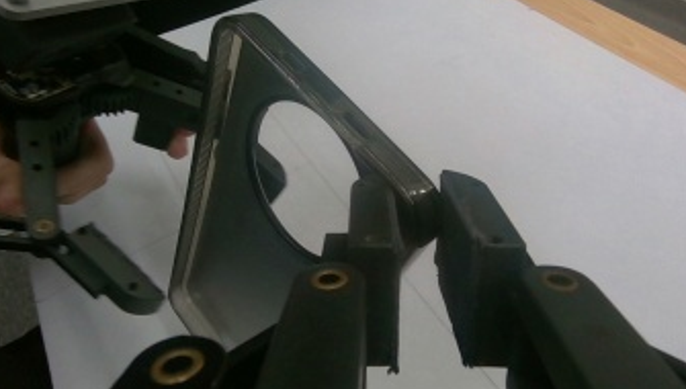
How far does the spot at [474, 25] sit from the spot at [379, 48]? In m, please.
about 0.104m
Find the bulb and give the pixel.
I don't see any bulb in this image.
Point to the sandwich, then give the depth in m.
This photo doesn't show any sandwich.
